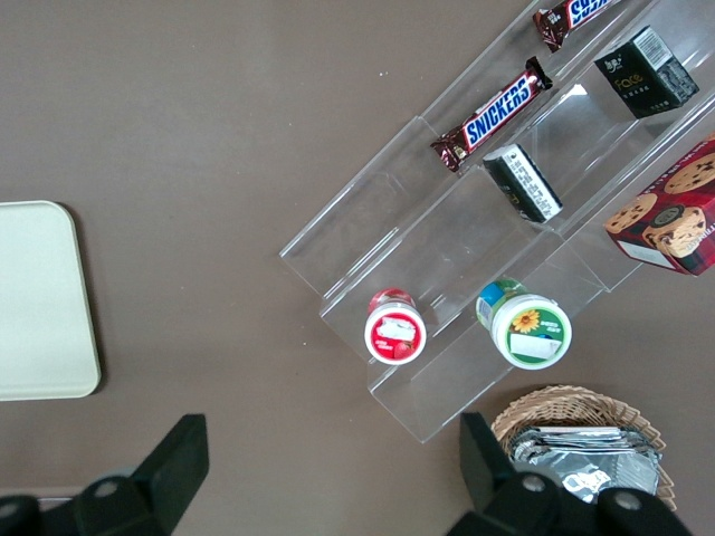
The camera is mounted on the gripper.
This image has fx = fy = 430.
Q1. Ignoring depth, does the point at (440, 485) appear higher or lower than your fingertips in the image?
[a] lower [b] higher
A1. a

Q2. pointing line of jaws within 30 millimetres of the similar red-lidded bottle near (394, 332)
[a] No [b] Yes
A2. a

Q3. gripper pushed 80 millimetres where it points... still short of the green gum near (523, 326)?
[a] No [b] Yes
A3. b

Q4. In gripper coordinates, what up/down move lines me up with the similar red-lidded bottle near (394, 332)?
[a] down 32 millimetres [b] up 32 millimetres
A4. a

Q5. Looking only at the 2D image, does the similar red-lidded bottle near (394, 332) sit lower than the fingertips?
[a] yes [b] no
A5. b

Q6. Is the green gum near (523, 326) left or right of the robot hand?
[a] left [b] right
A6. b

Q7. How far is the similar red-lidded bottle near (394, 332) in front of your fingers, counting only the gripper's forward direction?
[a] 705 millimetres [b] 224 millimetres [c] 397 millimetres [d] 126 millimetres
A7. b

